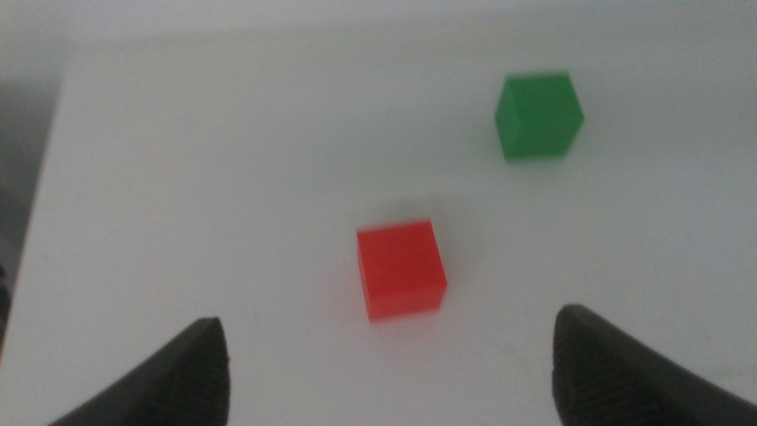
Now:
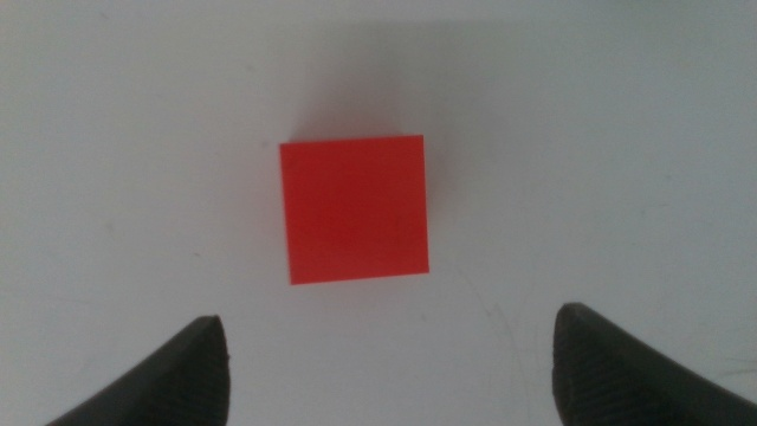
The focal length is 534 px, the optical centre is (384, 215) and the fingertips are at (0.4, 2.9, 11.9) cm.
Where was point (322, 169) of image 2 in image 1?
[379, 240]
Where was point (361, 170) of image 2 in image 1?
[400, 236]
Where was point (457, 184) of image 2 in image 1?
[463, 272]
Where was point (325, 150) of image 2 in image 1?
[380, 231]
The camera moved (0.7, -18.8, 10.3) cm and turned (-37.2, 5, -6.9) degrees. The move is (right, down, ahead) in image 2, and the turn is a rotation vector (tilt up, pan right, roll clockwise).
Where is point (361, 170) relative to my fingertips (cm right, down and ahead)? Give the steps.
Same point in image 1: (400, 236)
Lens distortion: small
Without the rotation = (400, 236) rotated by (37.2, -5, 6.9) degrees = (372, -159)
Disparity in y = -159 - 170 = -329 px
Pixels from centre = -159 - 215 = -374 px
Depth = (focal length * move down - pixels from centre * move ahead) / disparity = (534 * (-18.8) - (-374) * 10.3) / (-329) = (-10039.2 - (-3852.2)) / (-329) = -6187 / (-329) = 18.8 cm
Right of the camera = (x - centre x) * depth / focal length = (361 - 384) * 18.8 / 534 = -0.8 cm
Down from the camera = (y - centre y) * depth / focal length = (170 - 215) * 18.8 / 534 = -1.6 cm
From the fingertips = (right, down, depth) - fingertips = (-0.8, -1.6, 18.8) - (0.4, 2.9, 11.9) = (-1.2, -4.5, 6.9) cm
Between the fingers? no
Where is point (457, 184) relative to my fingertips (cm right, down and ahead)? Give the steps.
Same point in image 1: (463, 272)
Lens distortion: small
Without the rotation = (463, 272) rotated by (37.2, -5, 6.9) degrees = (438, -97)
Disparity in y = -97 - 184 = -281 px
Pixels from centre = -97 - 215 = -312 px
Depth = (focal length * move down - pixels from centre * move ahead) / disparity = (534 * (-18.8) - (-312) * 10.3) / (-281) = (-10039.2 - (-3213.6)) / (-281) = -6825.6 / (-281) = 24.3 cm
Right of the camera = (x - centre x) * depth / focal length = (457 - 384) * 24.3 / 534 = 3.3 cm
Down from the camera = (y - centre y) * depth / focal length = (184 - 215) * 24.3 / 534 = -1.4 cm
From the fingertips = (right, down, depth) - fingertips = (3.3, -1.4, 24.3) - (0.4, 2.9, 11.9) = (2.9, -4.3, 12.4) cm
Between the fingers? no
